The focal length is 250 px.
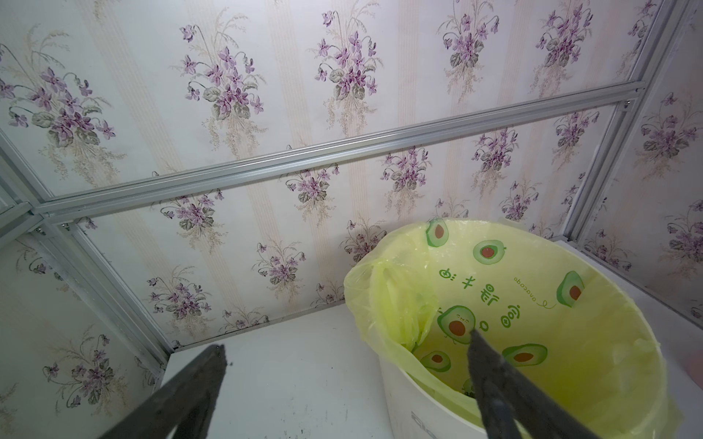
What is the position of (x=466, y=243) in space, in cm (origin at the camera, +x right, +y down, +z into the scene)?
(18.2, 3.9, 37.6)

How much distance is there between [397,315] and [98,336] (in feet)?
1.820

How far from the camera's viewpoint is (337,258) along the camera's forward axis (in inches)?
23.97

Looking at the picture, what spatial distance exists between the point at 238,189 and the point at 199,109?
0.442 ft

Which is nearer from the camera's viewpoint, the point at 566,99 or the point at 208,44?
the point at 208,44

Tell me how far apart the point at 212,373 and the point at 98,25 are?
47.0cm

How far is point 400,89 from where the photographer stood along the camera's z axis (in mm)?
475

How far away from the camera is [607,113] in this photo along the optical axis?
1.994 ft

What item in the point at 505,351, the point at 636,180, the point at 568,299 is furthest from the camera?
the point at 636,180

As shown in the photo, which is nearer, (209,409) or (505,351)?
(209,409)

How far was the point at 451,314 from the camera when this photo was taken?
419mm

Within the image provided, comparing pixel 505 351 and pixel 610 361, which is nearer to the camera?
pixel 610 361

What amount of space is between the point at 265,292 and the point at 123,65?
17.93 inches

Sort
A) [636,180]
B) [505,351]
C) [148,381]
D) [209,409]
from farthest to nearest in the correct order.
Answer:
[636,180], [148,381], [505,351], [209,409]

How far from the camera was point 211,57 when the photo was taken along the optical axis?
0.375 meters

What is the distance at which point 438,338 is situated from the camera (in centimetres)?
44.0

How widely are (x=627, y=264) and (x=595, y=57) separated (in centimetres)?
51.7

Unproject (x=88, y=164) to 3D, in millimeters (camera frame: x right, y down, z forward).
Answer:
(-403, -76, 381)

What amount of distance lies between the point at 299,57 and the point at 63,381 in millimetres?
619

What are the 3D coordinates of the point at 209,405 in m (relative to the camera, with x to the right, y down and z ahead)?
(-0.045, 0.058, 0.080)

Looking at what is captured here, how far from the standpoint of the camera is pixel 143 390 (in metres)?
0.533

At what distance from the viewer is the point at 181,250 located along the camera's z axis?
47.9 centimetres

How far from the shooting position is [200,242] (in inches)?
19.00
